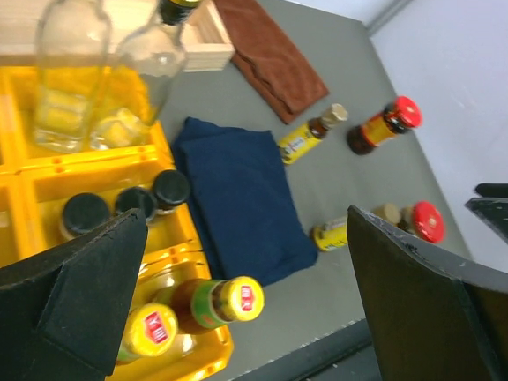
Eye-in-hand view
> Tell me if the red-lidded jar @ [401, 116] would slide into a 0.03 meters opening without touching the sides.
no
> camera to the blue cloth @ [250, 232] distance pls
I'd estimate 0.466 meters.
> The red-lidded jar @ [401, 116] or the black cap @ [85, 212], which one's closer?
the black cap
